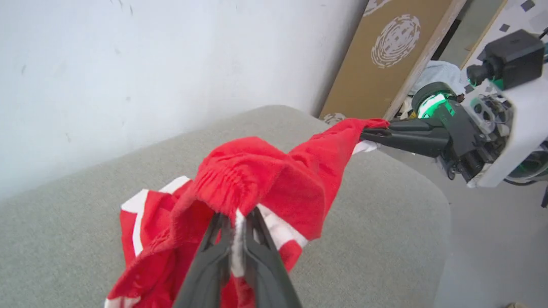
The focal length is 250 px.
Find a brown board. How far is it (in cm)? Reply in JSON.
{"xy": [390, 51], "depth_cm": 86.5}
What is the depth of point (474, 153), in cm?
23.8
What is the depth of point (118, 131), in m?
0.528
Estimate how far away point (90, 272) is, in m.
0.254
